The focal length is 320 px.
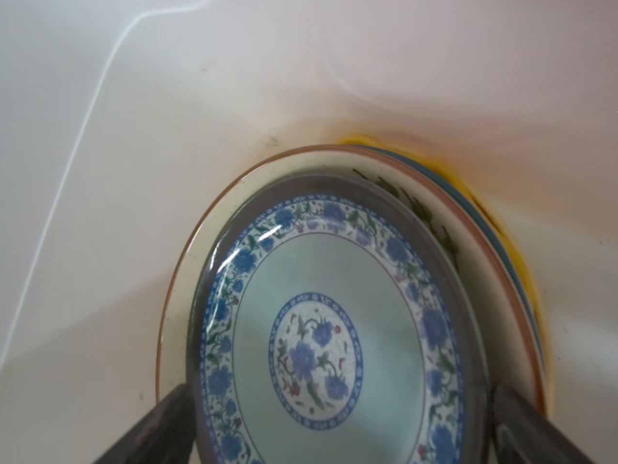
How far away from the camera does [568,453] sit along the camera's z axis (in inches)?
2.57

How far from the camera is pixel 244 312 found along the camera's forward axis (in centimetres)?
18.0

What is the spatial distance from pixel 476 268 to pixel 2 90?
191 mm

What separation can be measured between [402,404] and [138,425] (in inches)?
3.52

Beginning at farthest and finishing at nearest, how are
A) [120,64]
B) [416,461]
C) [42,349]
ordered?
[42,349] → [120,64] → [416,461]

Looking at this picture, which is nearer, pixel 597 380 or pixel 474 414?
pixel 474 414

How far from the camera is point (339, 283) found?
0.489 feet

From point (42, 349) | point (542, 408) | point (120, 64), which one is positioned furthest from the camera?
point (42, 349)

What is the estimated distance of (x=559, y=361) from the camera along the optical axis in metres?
0.134

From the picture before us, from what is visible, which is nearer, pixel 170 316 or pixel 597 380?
pixel 597 380

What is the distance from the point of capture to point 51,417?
180 mm

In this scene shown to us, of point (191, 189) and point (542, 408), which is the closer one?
point (542, 408)

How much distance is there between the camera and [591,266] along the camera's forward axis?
0.424 ft

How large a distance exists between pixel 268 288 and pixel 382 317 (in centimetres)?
6.5

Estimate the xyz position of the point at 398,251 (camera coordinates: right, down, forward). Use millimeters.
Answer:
(37, 7, 128)

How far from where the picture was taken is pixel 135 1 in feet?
0.439

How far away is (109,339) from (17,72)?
0.130 meters

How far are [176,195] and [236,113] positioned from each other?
5.6cm

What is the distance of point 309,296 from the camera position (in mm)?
158

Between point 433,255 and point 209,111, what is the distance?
13.9cm

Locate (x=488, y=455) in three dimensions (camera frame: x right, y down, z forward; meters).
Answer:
(0.057, 0.065, 0.100)

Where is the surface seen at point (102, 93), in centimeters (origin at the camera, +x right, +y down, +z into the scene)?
(-9.4, -6.0, 15.6)

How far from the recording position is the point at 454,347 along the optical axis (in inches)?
4.39
